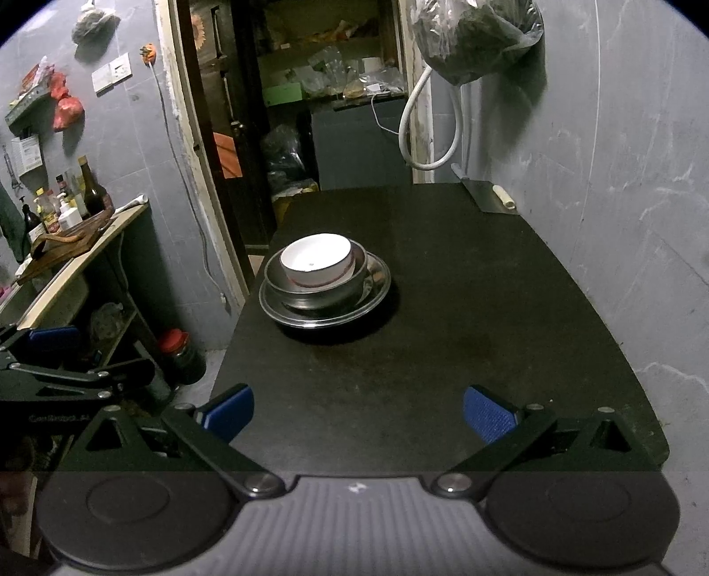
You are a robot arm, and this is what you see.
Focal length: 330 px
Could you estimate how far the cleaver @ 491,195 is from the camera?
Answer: I'd estimate 0.658 metres.
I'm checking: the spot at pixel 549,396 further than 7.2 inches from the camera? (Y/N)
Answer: Y.
